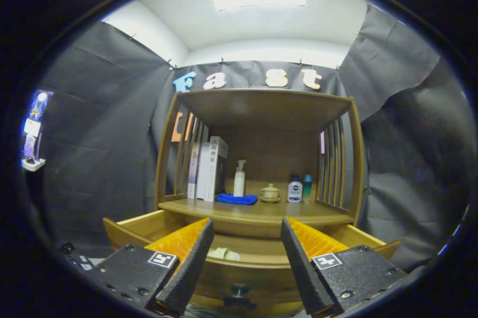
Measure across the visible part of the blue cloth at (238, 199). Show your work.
Physical size: about 15.0 cm
Endpoints: (216, 198), (257, 200)
Size in pixels = sqrt((257 - 216)^2 + (200 - 198)^2) = 41 px
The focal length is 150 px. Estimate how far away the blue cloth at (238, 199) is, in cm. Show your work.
Depth = focal length * physical size / size in pixels = 150 * 15.0 / 41 = 54.9 cm
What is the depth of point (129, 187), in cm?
88.7
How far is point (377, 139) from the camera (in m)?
0.744
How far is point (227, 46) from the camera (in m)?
1.680
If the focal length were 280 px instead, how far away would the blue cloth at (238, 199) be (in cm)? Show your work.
Depth = focal length * physical size / size in pixels = 280 * 15.0 / 41 = 102.4 cm
